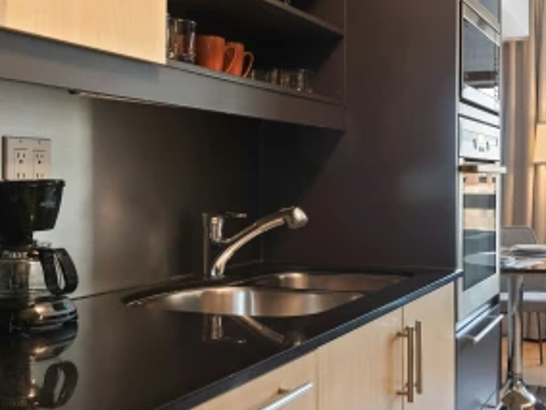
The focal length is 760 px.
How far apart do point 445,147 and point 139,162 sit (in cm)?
81

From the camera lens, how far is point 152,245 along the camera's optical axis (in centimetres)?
196

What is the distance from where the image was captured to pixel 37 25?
1.14 m

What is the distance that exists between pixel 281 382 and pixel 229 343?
10 cm

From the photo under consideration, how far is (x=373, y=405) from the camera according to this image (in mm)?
1537

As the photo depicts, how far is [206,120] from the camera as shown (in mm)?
2142

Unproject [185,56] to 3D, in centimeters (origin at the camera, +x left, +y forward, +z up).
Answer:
(19, 176, 33)

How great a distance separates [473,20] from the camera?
230cm

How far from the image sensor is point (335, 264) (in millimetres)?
2235

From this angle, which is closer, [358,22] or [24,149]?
[24,149]

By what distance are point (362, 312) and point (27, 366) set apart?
0.60 m

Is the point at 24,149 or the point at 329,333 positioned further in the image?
the point at 24,149

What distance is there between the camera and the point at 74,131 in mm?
1703

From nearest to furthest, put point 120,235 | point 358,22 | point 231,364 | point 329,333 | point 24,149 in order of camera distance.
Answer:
1. point 231,364
2. point 329,333
3. point 24,149
4. point 120,235
5. point 358,22

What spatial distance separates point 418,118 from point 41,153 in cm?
101

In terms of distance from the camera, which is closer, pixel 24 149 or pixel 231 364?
pixel 231 364

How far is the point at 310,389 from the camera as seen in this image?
1.26 metres

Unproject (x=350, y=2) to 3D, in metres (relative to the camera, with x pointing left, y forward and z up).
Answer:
(-0.23, 2.22, 0.59)

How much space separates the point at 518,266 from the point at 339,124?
5.46ft

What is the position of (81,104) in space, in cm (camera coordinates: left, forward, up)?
(40, 173, 22)

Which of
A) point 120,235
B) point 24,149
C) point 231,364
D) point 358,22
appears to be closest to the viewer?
point 231,364

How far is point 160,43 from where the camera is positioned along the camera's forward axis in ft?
4.59

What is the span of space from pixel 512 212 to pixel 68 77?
16.0ft
